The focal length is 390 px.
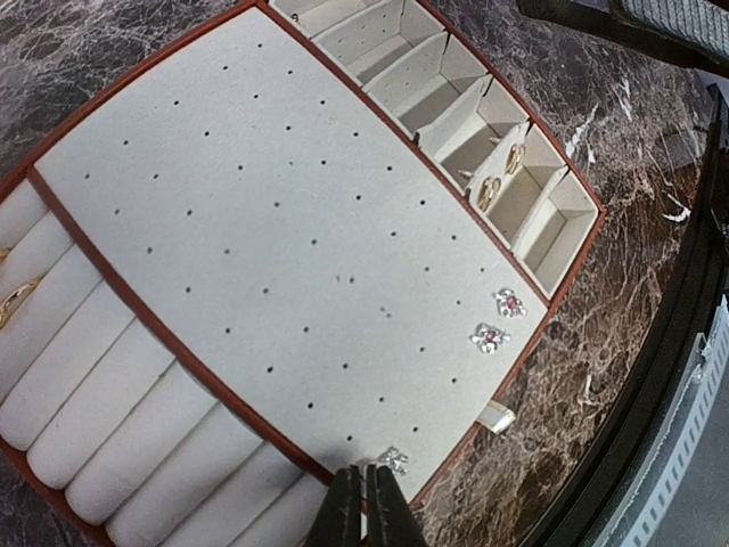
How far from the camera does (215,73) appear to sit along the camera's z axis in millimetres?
102

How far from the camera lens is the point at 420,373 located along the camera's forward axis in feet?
0.357

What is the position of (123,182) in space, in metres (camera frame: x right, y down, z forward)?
(-0.062, -0.025, 0.090)

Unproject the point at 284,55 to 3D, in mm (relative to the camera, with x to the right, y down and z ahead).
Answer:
(-22, -69, 109)

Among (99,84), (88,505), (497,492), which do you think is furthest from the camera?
(497,492)

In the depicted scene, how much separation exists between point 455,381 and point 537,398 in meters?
0.065

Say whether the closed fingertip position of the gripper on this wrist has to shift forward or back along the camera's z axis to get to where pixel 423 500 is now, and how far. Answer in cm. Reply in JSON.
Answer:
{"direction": "forward", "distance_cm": 3.6}

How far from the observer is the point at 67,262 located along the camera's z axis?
0.275 ft

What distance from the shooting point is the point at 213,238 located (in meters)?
0.096

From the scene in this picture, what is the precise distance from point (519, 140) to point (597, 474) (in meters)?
0.170

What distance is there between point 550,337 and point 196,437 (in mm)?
144

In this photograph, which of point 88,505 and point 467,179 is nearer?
point 88,505

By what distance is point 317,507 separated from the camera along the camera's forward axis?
0.096 m

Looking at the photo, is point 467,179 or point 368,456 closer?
point 368,456

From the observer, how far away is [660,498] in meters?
0.174

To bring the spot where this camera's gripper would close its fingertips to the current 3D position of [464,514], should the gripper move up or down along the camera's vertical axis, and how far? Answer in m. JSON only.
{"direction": "down", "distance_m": 0.042}

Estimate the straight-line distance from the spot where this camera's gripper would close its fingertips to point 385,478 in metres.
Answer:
0.013

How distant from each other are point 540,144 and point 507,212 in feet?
0.107

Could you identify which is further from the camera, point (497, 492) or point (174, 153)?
point (497, 492)

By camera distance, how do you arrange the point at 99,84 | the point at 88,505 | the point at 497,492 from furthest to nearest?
the point at 497,492 → the point at 99,84 → the point at 88,505

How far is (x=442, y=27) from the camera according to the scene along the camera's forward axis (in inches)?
5.21

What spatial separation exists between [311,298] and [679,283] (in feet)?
0.833

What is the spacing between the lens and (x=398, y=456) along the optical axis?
103 millimetres

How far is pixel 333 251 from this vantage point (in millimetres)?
106

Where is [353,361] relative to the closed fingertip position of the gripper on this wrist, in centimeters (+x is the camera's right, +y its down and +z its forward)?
(-0.3, -3.1, 1.1)

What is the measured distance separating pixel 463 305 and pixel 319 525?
2.97 inches

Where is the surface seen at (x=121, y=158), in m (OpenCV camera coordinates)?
(-0.064, -0.032, 0.091)
